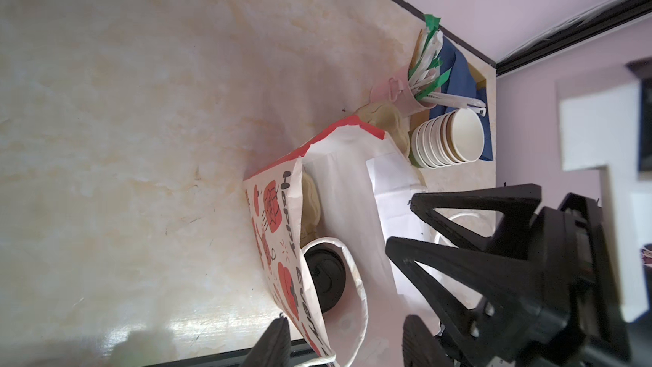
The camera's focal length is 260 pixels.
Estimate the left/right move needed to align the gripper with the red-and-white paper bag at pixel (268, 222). left by 3 inches
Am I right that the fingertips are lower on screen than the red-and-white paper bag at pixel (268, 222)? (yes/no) yes
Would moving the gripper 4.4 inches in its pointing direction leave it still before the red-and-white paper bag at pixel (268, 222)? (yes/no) yes
